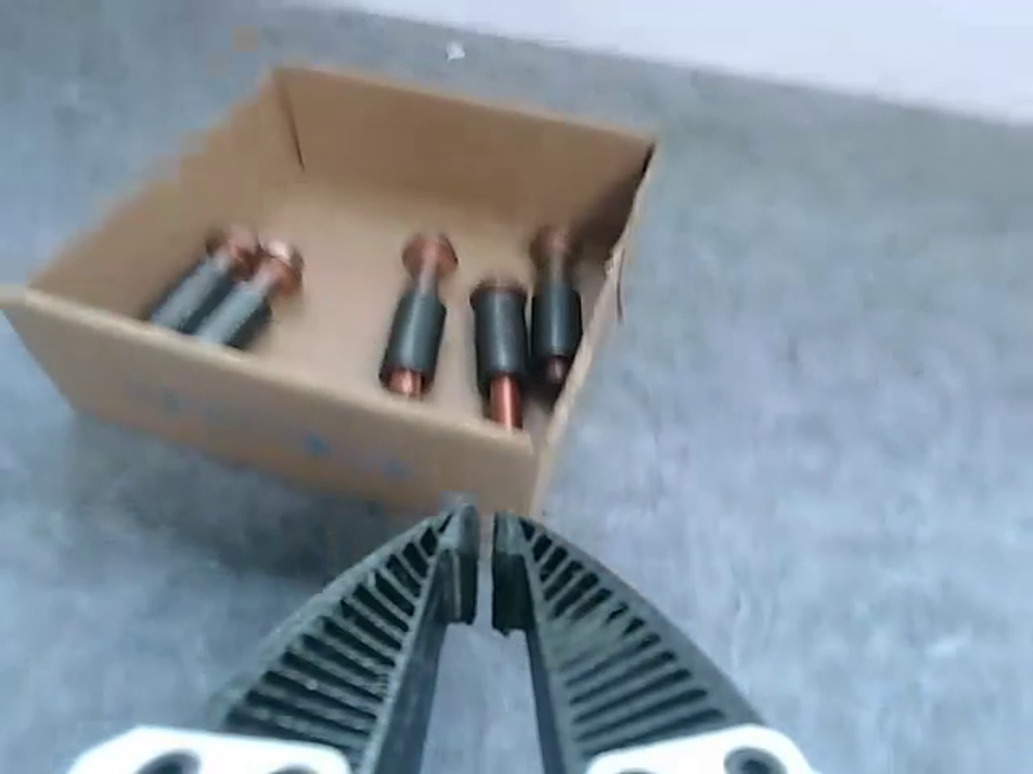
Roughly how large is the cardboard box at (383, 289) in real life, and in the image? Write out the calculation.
Actual span: about 15.9 cm
Opposite edges: (100, 226), (599, 338)
Apparent span = sqrt((599 - 100)^2 + (338 - 226)^2) = 511 px
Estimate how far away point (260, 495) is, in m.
0.220
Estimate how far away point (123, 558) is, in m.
0.204
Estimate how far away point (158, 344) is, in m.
0.188
